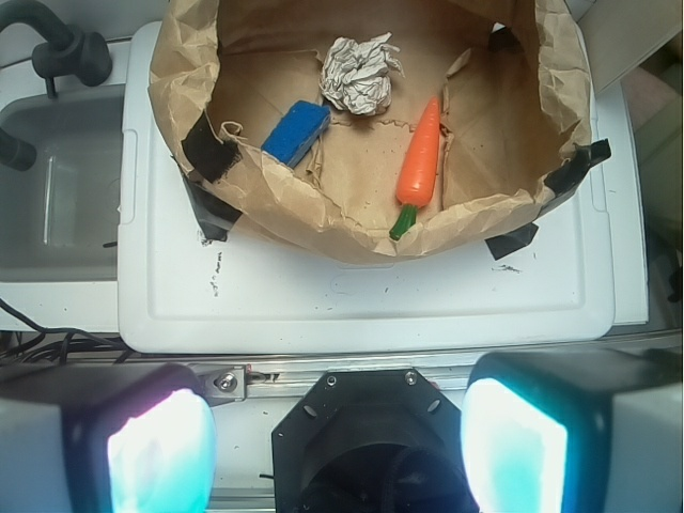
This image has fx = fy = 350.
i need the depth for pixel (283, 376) About 27.9cm.
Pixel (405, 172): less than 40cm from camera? Yes.
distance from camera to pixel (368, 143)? About 29.4cm.
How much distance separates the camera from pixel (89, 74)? About 29.4cm.
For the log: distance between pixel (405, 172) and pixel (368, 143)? About 4.3cm.
